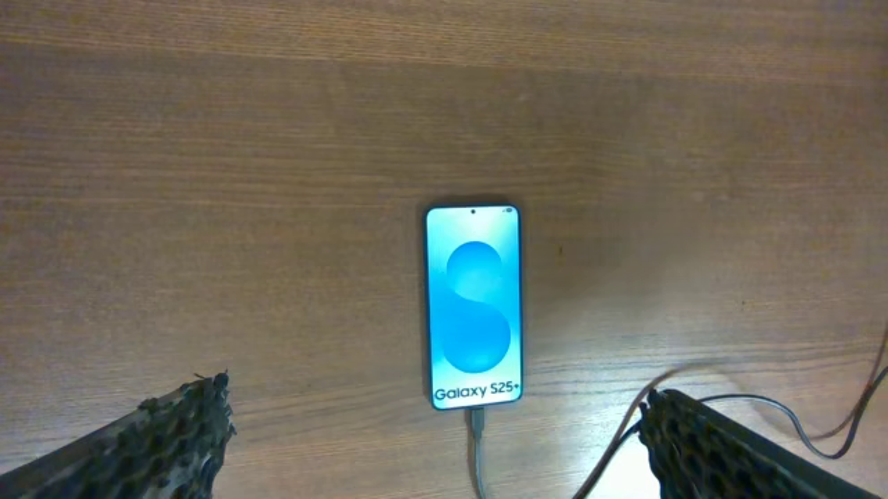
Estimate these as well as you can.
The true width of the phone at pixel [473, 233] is seven centimetres.
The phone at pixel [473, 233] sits thirty-four centimetres from the camera.
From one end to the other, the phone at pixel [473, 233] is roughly fifteen centimetres.
